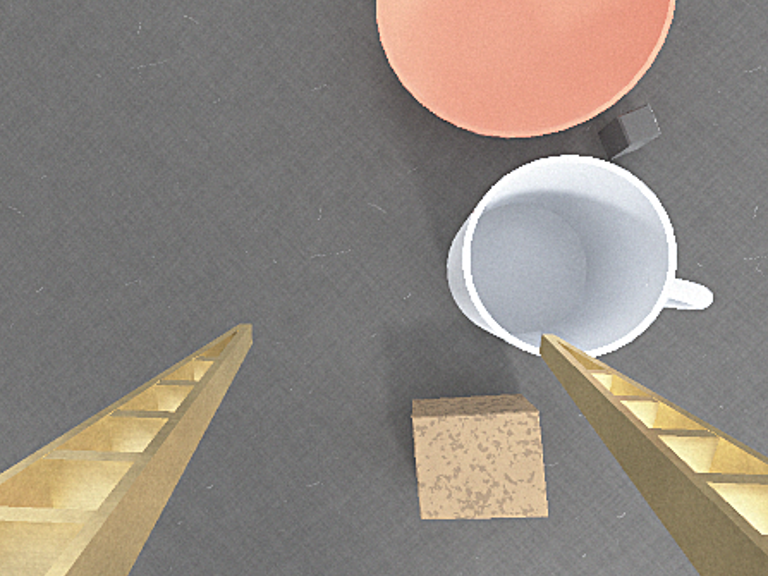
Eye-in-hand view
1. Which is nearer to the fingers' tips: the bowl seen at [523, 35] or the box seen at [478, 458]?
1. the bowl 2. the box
2.
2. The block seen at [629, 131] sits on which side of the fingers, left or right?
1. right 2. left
1.
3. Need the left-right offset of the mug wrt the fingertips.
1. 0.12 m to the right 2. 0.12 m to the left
1.
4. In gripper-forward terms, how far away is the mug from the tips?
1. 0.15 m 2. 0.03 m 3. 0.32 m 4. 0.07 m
1.
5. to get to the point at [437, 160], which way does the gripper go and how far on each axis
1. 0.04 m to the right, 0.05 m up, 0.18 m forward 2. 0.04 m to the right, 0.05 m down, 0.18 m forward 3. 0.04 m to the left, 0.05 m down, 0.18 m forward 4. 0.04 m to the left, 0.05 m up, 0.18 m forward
1.
